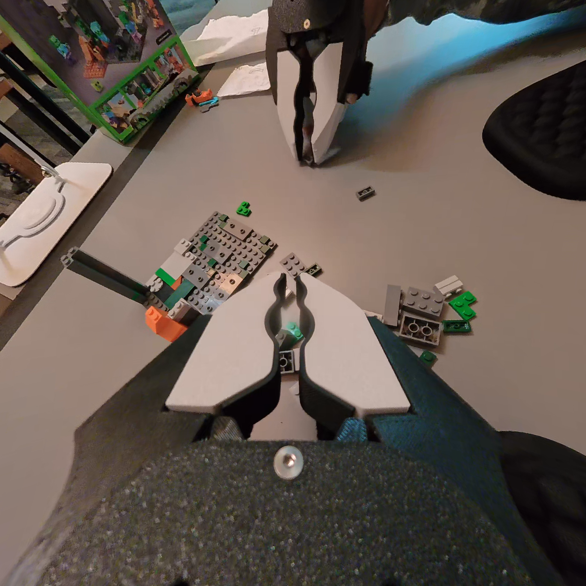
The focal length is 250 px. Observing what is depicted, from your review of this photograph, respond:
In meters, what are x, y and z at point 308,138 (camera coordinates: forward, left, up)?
(0.286, -0.018, 0.179)

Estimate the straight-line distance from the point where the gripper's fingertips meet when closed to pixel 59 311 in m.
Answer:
0.308

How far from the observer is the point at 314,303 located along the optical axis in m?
0.101

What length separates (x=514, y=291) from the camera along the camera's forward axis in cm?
17.1

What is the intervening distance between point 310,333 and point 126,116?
51.3 centimetres

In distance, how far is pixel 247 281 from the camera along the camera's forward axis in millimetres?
236

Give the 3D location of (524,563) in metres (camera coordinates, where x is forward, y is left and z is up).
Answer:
(0.041, -0.038, -0.045)

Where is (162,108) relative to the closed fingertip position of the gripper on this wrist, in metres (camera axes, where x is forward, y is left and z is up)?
(0.285, 0.226, 0.312)

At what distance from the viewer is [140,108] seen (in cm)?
40.5

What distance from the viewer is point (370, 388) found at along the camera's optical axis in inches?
2.69

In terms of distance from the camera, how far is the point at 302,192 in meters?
0.263

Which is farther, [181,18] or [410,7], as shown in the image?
[181,18]

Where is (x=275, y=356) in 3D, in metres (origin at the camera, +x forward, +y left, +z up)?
(0.078, 0.005, -0.020)

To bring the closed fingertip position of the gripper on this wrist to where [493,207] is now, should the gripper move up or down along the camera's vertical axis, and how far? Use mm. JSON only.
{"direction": "up", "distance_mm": 60}

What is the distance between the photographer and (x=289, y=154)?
295 mm

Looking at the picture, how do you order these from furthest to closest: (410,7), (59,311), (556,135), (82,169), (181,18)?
(181,18)
(82,169)
(59,311)
(410,7)
(556,135)

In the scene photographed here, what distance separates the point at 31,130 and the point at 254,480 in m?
3.971

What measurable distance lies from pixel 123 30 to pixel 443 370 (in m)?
0.586

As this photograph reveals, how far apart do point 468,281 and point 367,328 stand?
14.0cm

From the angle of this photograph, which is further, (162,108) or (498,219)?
(162,108)

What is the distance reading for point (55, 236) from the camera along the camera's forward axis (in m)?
0.350

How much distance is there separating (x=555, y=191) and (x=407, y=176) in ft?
0.353

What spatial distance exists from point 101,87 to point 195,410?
524mm

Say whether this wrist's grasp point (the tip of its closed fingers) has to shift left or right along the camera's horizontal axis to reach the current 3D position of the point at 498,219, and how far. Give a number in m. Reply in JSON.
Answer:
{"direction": "right", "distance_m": 0.164}

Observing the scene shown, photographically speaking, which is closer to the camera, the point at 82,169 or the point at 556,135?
the point at 556,135

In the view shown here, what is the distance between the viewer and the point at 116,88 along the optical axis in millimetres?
378

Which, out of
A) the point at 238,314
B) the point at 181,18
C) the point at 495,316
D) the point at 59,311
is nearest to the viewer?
the point at 238,314
